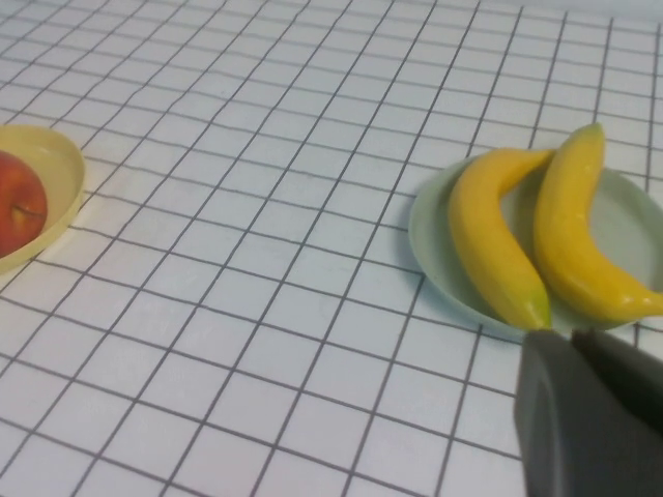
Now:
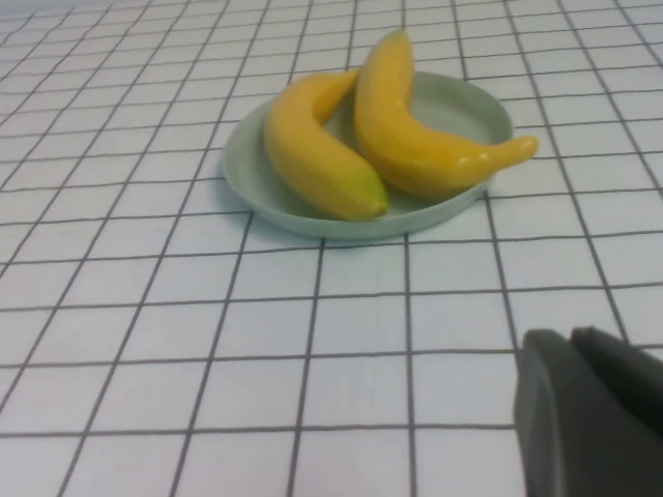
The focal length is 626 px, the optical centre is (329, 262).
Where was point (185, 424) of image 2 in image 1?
[349, 465]
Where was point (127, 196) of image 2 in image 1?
[321, 225]
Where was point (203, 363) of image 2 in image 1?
[367, 415]
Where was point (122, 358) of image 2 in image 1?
[306, 387]
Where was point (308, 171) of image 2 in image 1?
[486, 270]
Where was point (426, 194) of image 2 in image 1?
[583, 313]
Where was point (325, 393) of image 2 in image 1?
[460, 476]
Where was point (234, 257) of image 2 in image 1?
[403, 318]
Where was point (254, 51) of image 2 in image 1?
[449, 82]
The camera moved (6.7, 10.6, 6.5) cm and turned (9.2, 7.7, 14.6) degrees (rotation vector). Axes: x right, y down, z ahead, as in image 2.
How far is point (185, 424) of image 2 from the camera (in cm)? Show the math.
Same point in image 1: (349, 465)
Lens distortion: small
Without the rotation = (349, 465) rotated by (-9.2, -7.7, -14.6) degrees = (331, 580)
Parallax in y = 580 - 424 = 156 px
Pixels from centre = 580 - 262 = 318 px
Depth = (focal length · move down - pixels from centre · move ahead) / parallax = (626 · 10.6 - 318 · 6.5) / 156 = (6635.6 - 2067) / 156 = 4568.6 / 156 = 29.3 cm
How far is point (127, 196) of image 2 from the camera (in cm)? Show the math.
Same point in image 1: (321, 225)
Lens distortion: small
Without the rotation = (321, 225) rotated by (-9.2, -7.7, -14.6) degrees = (240, 339)
Parallax in y = 339 - 196 = 143 px
Pixels from centre = 339 - 262 = 77 px
Depth = (focal length · move down - pixels from centre · move ahead) / parallax = (626 · 10.6 - 77 · 6.5) / 143 = (6635.6 - 500.5) / 143 = 6135.1 / 143 = 42.9 cm
